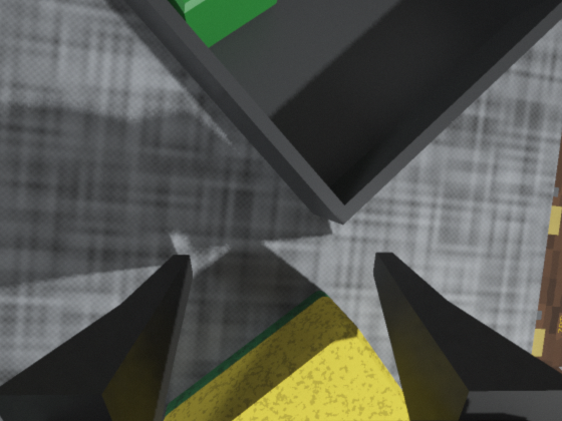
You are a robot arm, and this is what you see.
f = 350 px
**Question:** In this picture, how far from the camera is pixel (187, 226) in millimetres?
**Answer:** 126 mm

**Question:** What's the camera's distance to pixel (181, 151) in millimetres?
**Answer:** 123 mm

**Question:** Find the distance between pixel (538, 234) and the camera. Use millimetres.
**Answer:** 150 mm

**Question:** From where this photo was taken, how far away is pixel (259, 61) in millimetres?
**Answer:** 122 mm

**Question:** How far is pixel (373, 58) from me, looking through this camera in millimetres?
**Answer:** 129 mm

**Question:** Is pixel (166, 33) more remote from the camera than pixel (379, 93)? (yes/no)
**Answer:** No

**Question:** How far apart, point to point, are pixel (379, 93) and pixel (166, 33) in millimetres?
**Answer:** 76 mm

